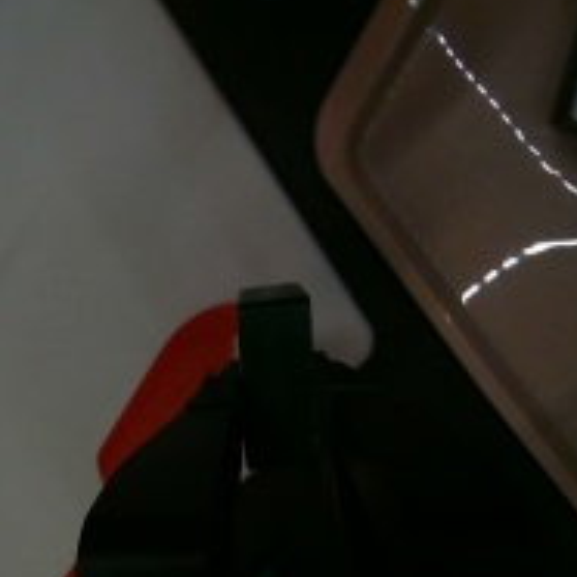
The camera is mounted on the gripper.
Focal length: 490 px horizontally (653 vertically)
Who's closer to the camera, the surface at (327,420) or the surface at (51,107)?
The surface at (327,420)
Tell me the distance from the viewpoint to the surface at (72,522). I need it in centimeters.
26 centimeters
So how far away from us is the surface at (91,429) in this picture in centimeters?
25 centimeters
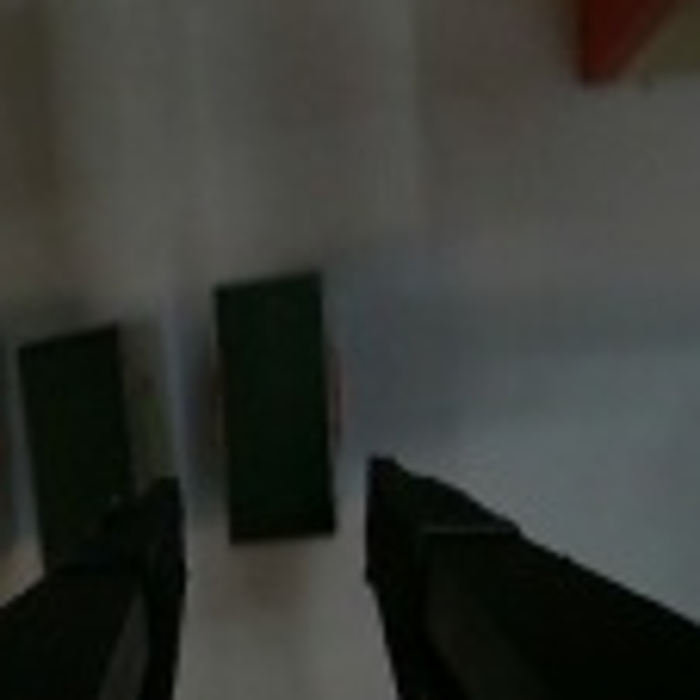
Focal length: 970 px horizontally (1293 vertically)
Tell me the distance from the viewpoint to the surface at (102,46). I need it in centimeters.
21 centimeters
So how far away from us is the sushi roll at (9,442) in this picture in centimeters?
20 centimeters
